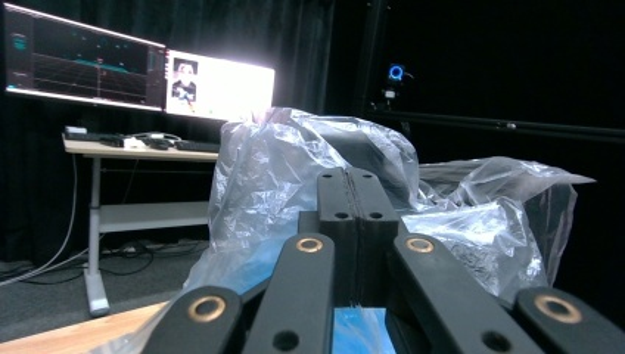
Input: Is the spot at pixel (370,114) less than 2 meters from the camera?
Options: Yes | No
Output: Yes
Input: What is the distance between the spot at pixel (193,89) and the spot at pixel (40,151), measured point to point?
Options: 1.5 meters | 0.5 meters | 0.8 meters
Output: 0.8 meters
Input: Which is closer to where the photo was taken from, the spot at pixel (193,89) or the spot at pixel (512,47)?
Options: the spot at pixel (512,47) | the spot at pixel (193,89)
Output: the spot at pixel (512,47)
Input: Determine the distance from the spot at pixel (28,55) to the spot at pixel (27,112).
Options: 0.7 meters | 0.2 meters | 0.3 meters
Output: 0.3 meters
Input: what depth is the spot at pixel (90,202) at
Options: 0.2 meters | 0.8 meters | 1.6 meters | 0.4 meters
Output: 1.6 meters
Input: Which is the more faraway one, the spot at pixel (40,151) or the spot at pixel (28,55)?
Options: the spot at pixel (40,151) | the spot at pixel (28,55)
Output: the spot at pixel (40,151)
